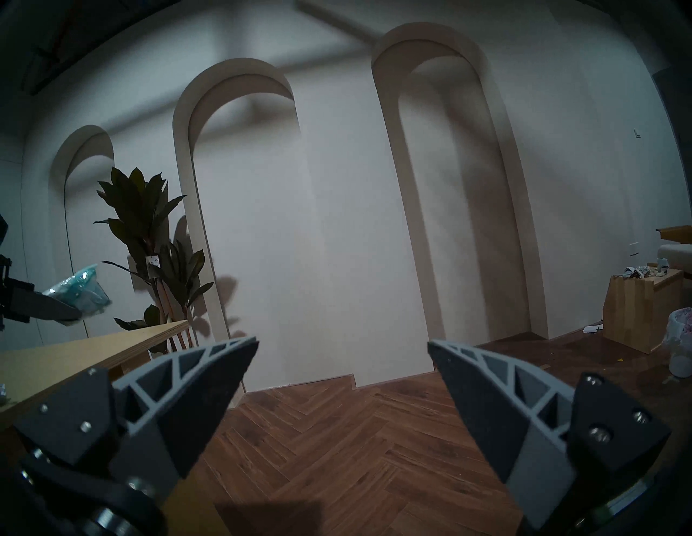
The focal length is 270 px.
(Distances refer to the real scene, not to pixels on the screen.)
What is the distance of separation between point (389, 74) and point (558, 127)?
1.200 m

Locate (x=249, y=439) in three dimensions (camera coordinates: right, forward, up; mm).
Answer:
(-470, 1236, -874)

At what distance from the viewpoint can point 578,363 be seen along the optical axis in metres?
1.169

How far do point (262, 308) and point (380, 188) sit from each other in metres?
1.088

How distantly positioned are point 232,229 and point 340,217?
76.0cm

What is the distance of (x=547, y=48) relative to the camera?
1.435 metres

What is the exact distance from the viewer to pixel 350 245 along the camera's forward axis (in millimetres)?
1536

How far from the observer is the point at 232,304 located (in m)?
1.769

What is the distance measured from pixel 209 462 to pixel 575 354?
1995mm

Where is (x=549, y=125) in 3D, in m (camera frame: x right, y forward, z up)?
(1.363, 1.472, 0.936)

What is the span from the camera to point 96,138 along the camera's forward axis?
1700 millimetres

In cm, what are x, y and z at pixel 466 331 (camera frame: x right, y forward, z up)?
(84.7, 174.2, -43.4)

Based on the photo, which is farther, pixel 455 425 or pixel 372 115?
pixel 372 115

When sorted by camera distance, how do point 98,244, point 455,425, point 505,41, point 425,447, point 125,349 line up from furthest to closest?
point 98,244 > point 505,41 > point 455,425 > point 425,447 > point 125,349

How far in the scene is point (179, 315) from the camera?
153.5 centimetres

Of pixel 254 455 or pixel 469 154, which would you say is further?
pixel 469 154

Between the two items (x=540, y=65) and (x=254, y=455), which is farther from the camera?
(x=540, y=65)

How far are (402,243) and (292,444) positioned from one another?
1.194 meters

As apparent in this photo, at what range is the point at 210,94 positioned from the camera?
5.510 feet

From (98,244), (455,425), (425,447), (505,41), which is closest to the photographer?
(425,447)

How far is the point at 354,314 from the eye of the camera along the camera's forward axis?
155.9 cm

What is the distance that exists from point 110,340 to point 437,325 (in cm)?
171.0

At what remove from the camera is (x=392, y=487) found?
81.2cm
